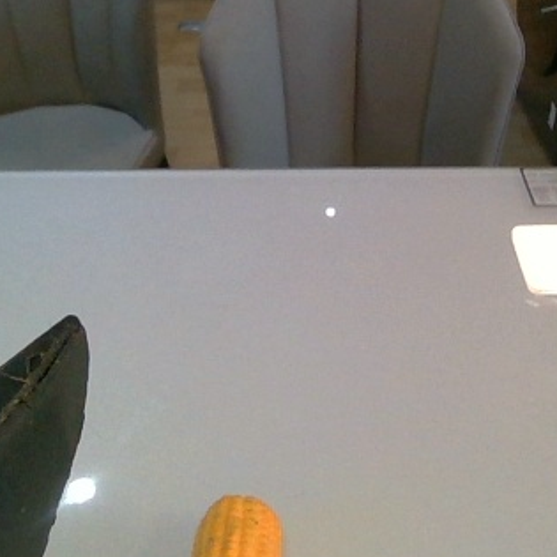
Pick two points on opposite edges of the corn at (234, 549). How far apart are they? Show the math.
Real size ≈ 4.9 cm
Edge pixels: (193, 549), (283, 549)
Apparent size = 283 − 193 = 90 px
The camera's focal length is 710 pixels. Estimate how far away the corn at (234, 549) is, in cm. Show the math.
Distance from the camera = focal length × real size / apparent size = 710 × 4.9 / 90 = 38.7 cm
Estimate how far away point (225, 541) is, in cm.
37.1
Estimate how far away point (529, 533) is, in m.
0.439
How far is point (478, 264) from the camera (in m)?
0.666
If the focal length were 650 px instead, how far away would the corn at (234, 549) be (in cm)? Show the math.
Distance from the camera = focal length × real size / apparent size = 650 × 4.9 / 90 = 35.4 cm
